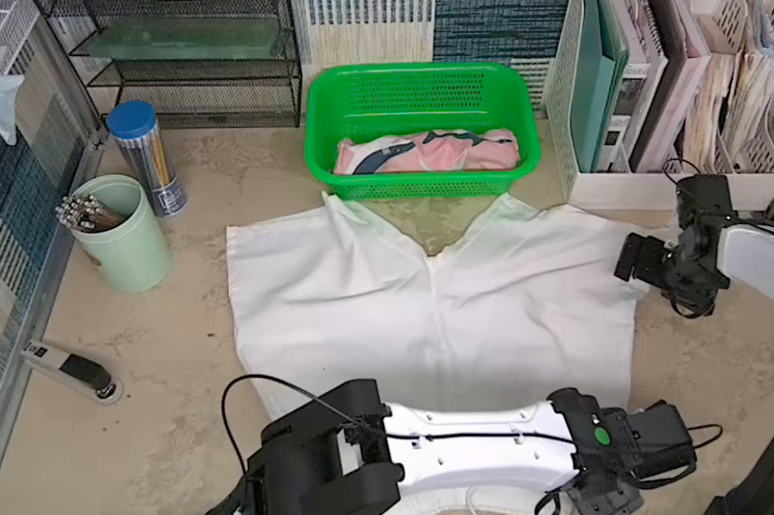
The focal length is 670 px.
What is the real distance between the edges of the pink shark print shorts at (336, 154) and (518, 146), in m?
0.297
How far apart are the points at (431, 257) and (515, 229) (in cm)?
15.3
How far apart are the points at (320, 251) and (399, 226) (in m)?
0.133
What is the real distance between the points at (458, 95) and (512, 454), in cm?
77.4
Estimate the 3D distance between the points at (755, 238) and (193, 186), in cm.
85.6
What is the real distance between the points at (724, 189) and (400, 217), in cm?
48.0
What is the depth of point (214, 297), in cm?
100.2
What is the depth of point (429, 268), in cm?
99.5
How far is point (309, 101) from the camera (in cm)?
112.9
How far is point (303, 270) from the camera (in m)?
1.019
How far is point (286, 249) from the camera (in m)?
1.050
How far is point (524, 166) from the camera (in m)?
1.055
